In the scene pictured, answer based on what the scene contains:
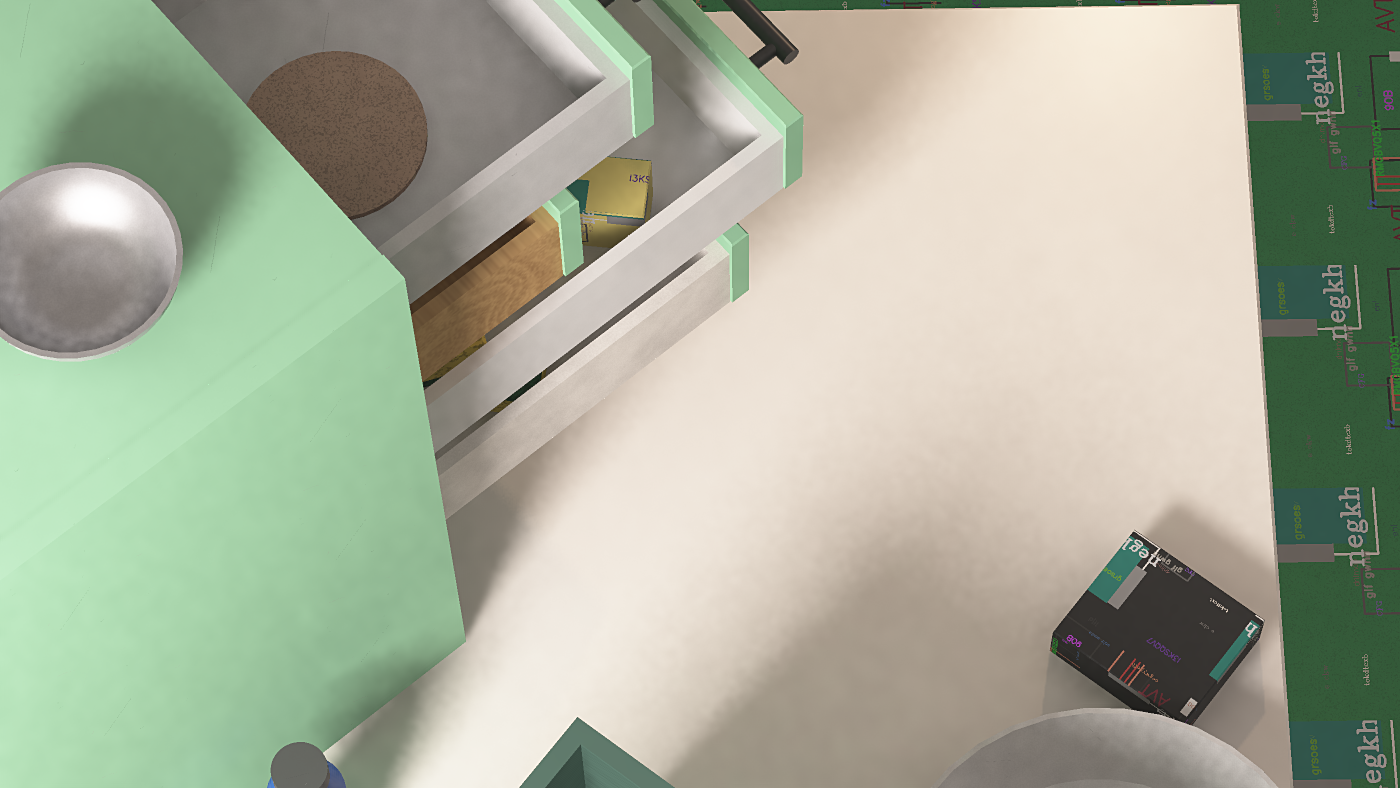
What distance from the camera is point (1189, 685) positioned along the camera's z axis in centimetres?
241.6

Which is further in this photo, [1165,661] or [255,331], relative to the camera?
[1165,661]

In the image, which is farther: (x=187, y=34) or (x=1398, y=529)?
(x=1398, y=529)

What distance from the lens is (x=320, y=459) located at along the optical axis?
2125 mm

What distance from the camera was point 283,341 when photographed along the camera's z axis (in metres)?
2.02

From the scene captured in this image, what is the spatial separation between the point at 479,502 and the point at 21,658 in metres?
0.49

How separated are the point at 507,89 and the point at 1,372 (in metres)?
0.31

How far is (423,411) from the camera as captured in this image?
2170mm

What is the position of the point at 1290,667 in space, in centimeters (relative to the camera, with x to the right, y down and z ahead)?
(44.7, 20.7, 332.6)

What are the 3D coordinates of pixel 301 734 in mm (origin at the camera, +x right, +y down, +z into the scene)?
(-217, 186, 2392)

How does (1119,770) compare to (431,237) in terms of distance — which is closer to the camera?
(431,237)

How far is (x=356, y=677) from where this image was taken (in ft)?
7.83

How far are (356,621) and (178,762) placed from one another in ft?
0.39

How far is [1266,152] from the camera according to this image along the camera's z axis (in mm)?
3505

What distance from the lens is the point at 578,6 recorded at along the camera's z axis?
2.11 metres

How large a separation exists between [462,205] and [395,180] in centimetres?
7.5

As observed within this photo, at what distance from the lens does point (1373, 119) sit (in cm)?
351.6
